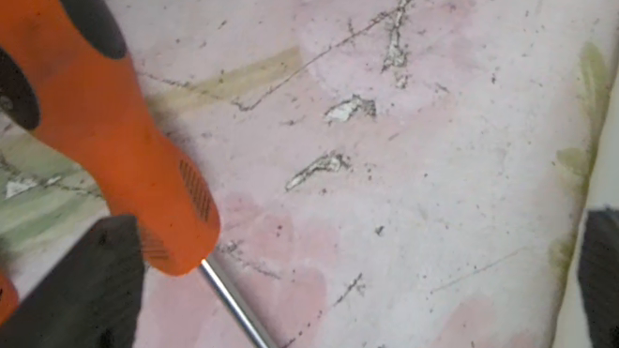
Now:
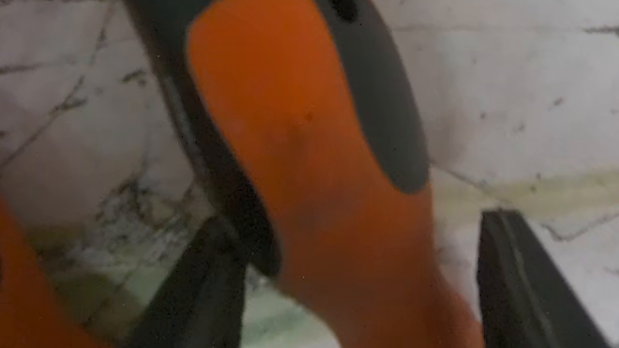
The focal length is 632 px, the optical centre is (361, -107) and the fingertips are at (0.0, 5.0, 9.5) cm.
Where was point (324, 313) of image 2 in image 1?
[74, 142]
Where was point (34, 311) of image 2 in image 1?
out of view
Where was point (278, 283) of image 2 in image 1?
[39, 133]
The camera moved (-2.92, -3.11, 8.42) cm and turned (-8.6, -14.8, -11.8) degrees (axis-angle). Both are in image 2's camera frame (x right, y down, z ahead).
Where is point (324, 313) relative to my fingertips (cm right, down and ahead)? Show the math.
In image 1: (74, 142)
Lens distortion: small
Corrected for the turn = (74, 142) rotated by (8.6, 14.8, 11.8) degrees = (231, -17)
Disparity in y = -17 - 313 = -330 px
Pixels from centre = -17 - (-107) = 90 px
Depth = (focal length * move down - pixels from centre * move ahead) / disparity = (632 * (-3.11) - 90 * 8.42) / (-330) = (-1965.52 - 757.8) / (-330) = -2723.32 / (-330) = 8.3 cm
Right of the camera ≈ -0.5 cm
Down from the camera ≈ 5.2 cm
From the fingertips = (right, down, depth) - fingertips = (-0.5, 5.2, 8.3) - (0.0, 5.0, 9.5) = (-0.5, 0.2, -1.2) cm
Between the fingers? yes
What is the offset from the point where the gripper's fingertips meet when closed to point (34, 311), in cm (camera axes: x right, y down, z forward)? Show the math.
In image 1: out of view, so can't triangulate
Estimated depth ≈ 8.8 cm
Right of the camera ≈ -4.5 cm
Down from the camera ≈ 5.4 cm
From the fingertips = (right, down, depth) - fingertips = (-4.5, 5.4, 8.8) - (0.0, 5.0, 9.5) = (-4.5, 0.4, -0.7) cm
Between the fingers? maybe
